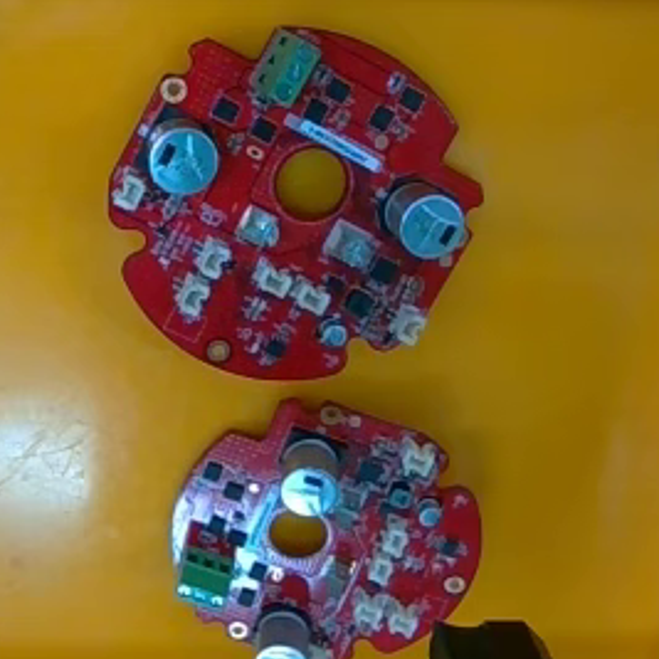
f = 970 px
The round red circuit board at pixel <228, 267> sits 24.6cm from the camera.
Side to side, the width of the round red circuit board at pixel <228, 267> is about 8.9cm.
